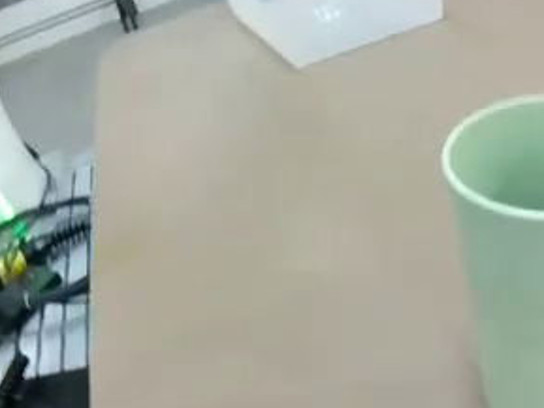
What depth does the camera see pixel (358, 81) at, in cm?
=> Pixel (358, 81) sits about 69 cm away.
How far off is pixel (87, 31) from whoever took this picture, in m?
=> 4.02 m.
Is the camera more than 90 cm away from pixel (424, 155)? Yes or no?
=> no
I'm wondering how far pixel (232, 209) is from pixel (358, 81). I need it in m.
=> Best guess: 0.22 m.
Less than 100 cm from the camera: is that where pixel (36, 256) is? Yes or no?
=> yes
